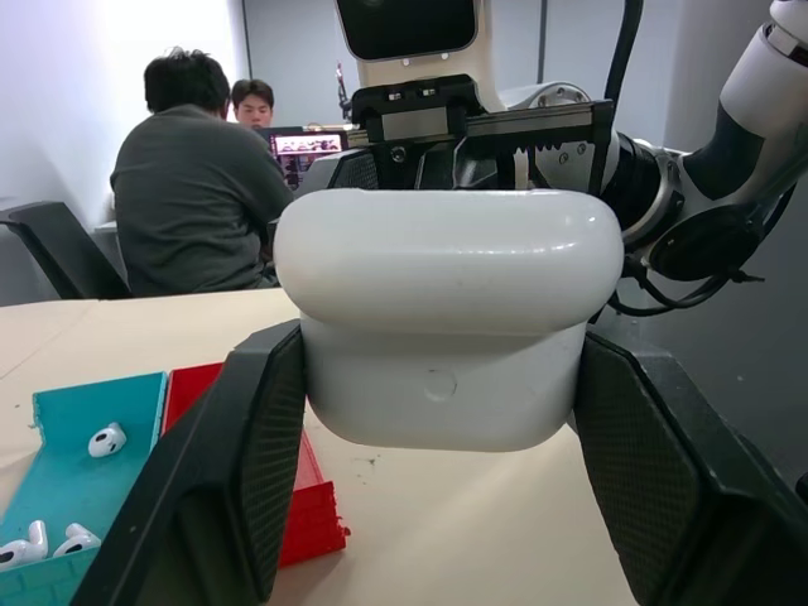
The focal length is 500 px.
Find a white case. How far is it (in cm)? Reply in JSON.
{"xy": [443, 316], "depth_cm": 7.7}
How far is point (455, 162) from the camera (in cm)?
16.3
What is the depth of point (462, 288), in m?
0.074
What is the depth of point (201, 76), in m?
1.035
